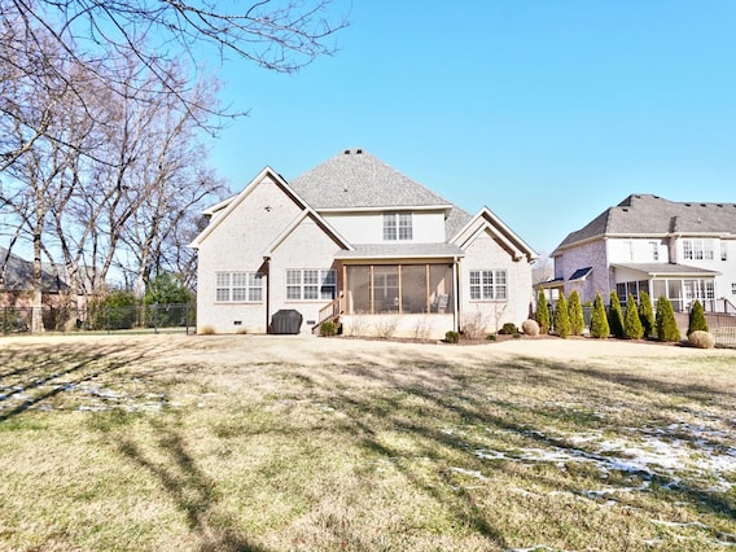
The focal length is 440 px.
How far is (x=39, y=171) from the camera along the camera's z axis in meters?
26.2

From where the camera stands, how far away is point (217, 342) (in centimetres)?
1567

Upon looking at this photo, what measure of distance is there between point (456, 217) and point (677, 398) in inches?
733

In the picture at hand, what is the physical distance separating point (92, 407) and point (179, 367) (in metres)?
3.64

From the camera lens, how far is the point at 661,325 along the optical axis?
57.3 ft

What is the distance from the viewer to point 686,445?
16.0 feet

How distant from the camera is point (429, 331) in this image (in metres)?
18.4

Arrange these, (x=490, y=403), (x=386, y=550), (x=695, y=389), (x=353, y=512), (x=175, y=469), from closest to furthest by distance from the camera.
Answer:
(x=386, y=550), (x=353, y=512), (x=175, y=469), (x=490, y=403), (x=695, y=389)

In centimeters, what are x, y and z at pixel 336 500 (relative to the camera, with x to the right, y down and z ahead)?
(-25, 180, 351)

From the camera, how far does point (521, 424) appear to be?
5.74 meters

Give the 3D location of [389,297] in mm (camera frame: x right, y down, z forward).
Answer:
(1074, 1065, 21913)

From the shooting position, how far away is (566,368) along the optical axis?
10.8 metres

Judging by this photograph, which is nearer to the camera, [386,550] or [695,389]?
[386,550]

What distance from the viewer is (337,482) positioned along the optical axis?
152 inches

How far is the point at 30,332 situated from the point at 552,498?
2744 cm

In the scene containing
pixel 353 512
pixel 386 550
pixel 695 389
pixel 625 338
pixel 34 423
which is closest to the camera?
pixel 386 550

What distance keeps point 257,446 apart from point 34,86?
14.8 feet

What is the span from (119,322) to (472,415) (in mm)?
24195

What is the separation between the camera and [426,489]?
3.71 meters

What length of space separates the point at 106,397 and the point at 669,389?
9853 mm

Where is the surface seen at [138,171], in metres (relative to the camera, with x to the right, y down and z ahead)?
(-15.91, -7.23, 30.50)

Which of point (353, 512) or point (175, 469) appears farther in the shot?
point (175, 469)

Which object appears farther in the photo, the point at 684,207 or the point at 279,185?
the point at 684,207
